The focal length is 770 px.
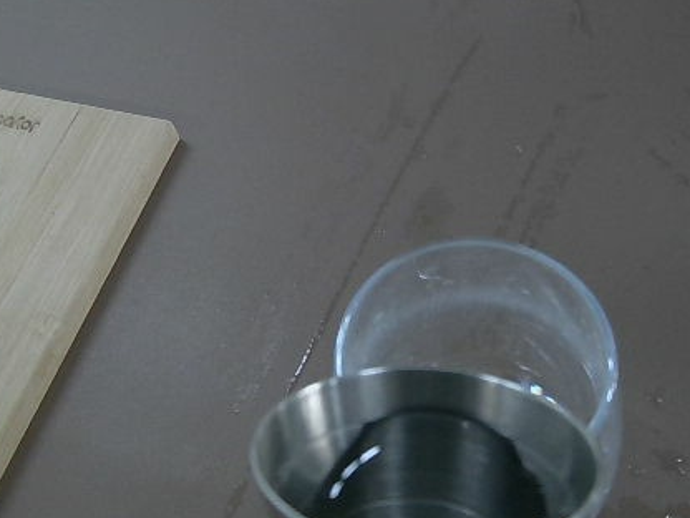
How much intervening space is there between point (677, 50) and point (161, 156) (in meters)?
0.310

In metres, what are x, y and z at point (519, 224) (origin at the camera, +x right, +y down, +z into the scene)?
(0.093, -0.018, 0.411)

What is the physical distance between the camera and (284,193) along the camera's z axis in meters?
0.446

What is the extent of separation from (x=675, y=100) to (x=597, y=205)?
84 millimetres

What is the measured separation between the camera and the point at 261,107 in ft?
1.581

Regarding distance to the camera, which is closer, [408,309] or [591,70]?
[408,309]

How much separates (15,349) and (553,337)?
30.5 centimetres

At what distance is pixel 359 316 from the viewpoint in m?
0.185

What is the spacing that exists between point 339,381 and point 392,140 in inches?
11.47

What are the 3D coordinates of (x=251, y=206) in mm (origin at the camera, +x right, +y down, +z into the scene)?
(-54, -30, 445)

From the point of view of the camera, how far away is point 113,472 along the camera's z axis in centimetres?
37.8

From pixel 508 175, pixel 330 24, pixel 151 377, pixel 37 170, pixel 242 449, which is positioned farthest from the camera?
pixel 330 24

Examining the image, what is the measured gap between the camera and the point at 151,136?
1.519 ft

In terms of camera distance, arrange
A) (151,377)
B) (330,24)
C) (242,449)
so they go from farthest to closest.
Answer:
(330,24)
(151,377)
(242,449)

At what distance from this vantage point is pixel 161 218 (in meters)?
0.451

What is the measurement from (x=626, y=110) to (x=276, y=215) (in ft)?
0.677

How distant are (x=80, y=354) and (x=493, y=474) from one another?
0.297 meters

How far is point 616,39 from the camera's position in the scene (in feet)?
1.522

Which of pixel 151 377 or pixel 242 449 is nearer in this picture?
pixel 242 449

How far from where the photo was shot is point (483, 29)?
0.485m

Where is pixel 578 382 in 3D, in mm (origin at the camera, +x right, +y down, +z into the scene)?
(62, 33, 203)

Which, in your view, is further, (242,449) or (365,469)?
(242,449)

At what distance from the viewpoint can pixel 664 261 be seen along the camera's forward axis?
1.272 feet
